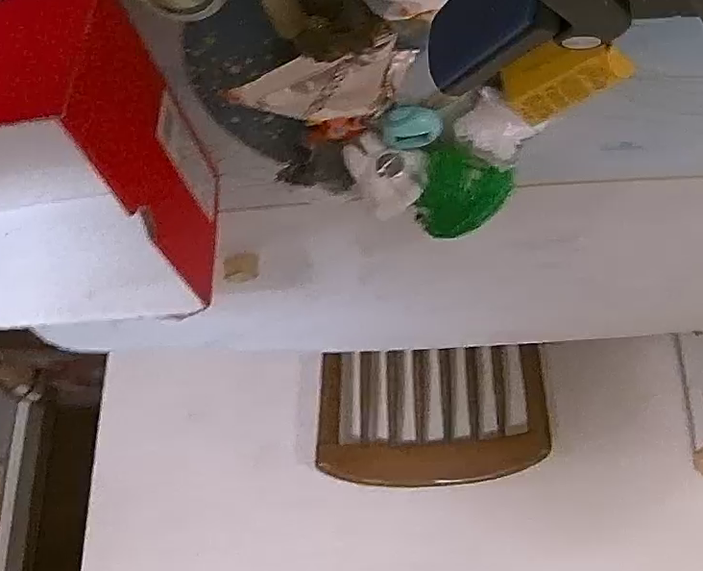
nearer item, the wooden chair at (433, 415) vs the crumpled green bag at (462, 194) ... the crumpled green bag
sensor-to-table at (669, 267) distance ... 0.659 metres
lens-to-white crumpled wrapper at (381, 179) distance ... 0.468 metres
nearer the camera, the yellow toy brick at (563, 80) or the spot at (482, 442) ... the yellow toy brick at (563, 80)
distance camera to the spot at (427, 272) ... 0.664 metres
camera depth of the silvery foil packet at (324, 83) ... 0.366 metres
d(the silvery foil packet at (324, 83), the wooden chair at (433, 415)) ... 1.108 metres
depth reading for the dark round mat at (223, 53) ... 0.411 metres
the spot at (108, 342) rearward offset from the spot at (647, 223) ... 0.199 metres
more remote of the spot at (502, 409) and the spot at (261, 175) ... the spot at (502, 409)
